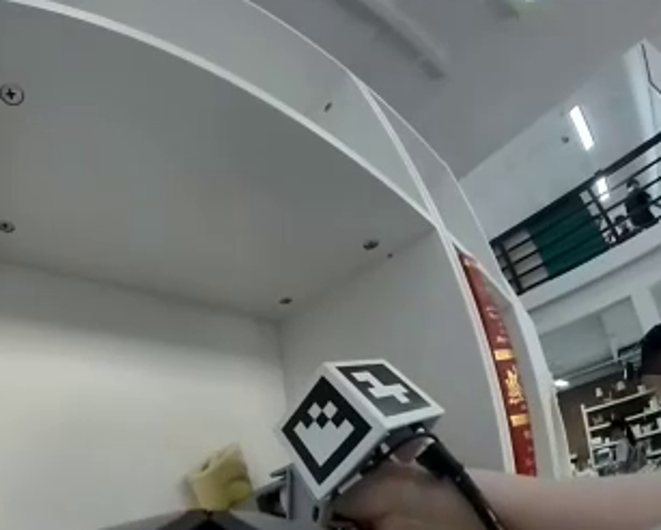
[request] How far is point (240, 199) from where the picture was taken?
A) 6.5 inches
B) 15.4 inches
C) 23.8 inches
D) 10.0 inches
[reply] D
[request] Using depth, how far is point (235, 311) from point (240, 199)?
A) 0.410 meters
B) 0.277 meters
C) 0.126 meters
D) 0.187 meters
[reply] D
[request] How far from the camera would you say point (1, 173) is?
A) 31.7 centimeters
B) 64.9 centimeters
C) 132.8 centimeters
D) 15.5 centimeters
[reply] D
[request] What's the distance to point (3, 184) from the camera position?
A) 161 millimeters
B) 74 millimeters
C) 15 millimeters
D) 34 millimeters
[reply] A
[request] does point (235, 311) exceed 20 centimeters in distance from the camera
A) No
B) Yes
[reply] B
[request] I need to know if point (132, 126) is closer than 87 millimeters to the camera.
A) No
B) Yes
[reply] A
